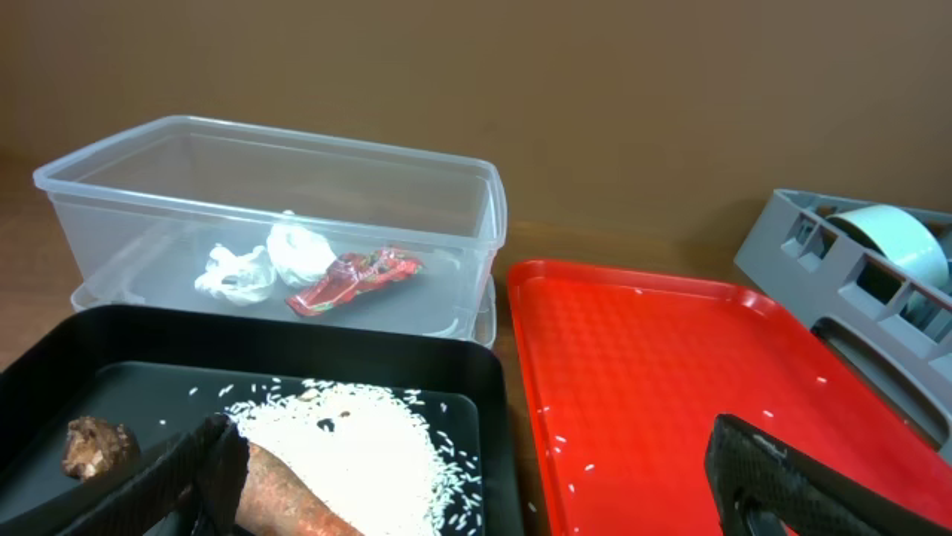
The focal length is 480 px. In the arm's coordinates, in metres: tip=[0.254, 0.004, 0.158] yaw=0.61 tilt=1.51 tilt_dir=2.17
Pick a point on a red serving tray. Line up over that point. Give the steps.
Red serving tray: pixel (656, 350)
Where the gripper would land: below the picture
Error right in the picture ≈ 0.185 m
Error up in the picture ≈ 0.266 m
Picture right, in the arm's axes = (cos(yaw), sin(yaw)) = (cos(0.61), sin(0.61)) = (0.820, 0.573)
Picture up, in the arm's axes = (-sin(yaw), cos(yaw)) = (-0.573, 0.820)
Move = error right × picture right + error up × picture up = 0.185 × (0.820, 0.573) + 0.266 × (-0.573, 0.820) = (-0.001, 0.324) m
New position = tip + move = (0.254, 0.004) + (-0.001, 0.324) = (0.253, 0.328) m
Distance to move = √((-0.001)² + 0.324²) = 0.324 m
Already lined up (within 0.02 m)? 0.324 ≥ 0.02, so no
